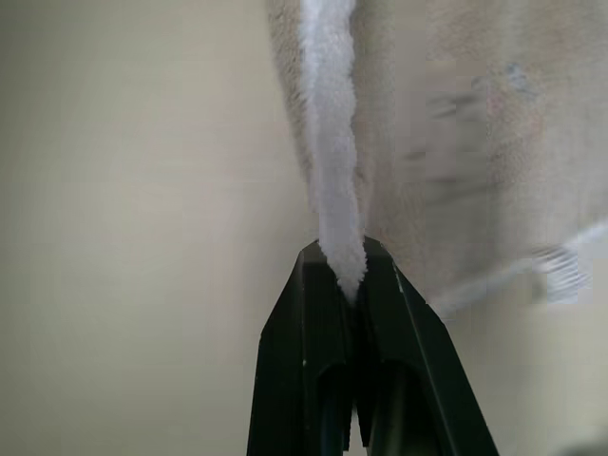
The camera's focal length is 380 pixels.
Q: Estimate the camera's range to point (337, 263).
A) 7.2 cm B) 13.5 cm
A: A
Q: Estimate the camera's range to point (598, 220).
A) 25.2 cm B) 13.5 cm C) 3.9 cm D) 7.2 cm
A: B
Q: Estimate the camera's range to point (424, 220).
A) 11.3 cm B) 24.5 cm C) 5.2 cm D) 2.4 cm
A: A
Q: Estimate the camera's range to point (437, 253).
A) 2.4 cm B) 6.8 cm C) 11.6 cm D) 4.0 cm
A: C
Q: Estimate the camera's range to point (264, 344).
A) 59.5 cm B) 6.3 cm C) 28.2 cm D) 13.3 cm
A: B
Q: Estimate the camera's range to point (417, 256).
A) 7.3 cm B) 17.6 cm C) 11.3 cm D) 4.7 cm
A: C
